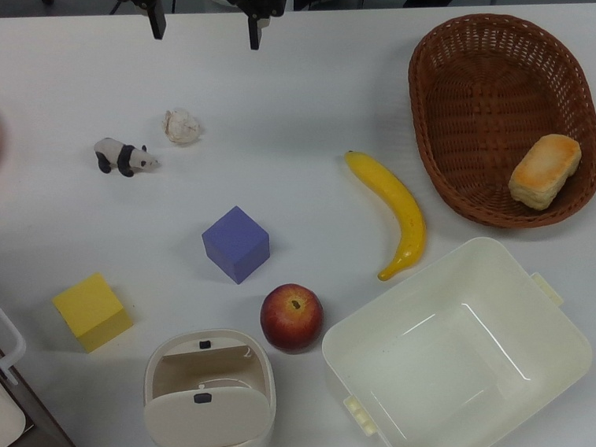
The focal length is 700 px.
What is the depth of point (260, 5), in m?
0.613
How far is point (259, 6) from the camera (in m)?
0.614
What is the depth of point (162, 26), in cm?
66.4
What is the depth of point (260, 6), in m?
0.614
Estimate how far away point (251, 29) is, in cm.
63.4
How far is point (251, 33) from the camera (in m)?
0.638
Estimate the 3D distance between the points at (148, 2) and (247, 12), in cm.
8.9
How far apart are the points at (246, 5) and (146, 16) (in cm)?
10.1
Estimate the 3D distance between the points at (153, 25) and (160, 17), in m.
0.012
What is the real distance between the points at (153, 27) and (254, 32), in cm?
9.5
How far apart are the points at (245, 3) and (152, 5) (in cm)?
9.0
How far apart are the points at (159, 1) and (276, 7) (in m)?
0.118
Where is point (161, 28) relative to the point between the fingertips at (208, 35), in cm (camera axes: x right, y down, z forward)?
-4.3, -0.5, -0.4
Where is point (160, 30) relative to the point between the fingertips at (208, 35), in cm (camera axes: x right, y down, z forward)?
-4.4, -0.3, -0.6
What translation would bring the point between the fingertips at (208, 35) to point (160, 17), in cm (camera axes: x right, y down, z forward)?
-4.3, -1.3, -1.1
